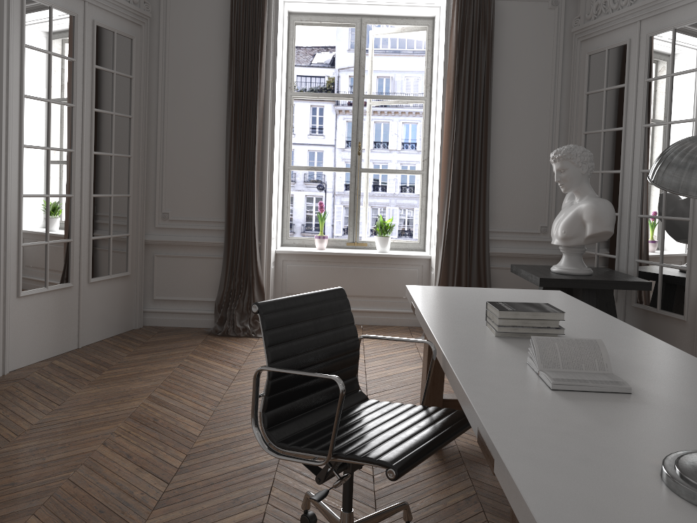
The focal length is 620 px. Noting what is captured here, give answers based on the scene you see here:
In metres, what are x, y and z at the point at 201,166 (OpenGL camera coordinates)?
(-1.32, 0.85, -5.51)

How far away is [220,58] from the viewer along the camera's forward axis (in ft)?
17.7

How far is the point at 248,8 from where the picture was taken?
5246 millimetres

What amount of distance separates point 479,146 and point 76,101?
326 centimetres

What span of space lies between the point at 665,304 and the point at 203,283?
3747mm

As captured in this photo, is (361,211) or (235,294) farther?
(361,211)

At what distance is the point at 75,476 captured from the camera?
2.80m

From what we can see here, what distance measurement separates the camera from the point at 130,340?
5108 millimetres

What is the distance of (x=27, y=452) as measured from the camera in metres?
3.01

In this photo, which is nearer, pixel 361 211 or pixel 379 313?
pixel 379 313

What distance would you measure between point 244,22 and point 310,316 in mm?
3929

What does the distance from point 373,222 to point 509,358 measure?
7.05m

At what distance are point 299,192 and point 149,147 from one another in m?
3.68

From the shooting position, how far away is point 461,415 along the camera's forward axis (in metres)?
2.11

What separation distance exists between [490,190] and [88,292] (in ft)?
11.4

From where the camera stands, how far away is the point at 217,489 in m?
2.73

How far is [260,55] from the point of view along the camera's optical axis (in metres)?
5.29

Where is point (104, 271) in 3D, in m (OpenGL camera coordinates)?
(-1.98, -0.08, -5.04)

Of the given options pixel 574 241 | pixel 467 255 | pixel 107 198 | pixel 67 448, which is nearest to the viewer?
pixel 67 448

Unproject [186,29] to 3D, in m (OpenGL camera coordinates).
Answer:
(-1.44, 2.06, -5.36)

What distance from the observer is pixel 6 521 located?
7.96ft

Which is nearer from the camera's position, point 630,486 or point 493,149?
point 630,486

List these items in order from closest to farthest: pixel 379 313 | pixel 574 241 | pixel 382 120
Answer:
1. pixel 574 241
2. pixel 379 313
3. pixel 382 120
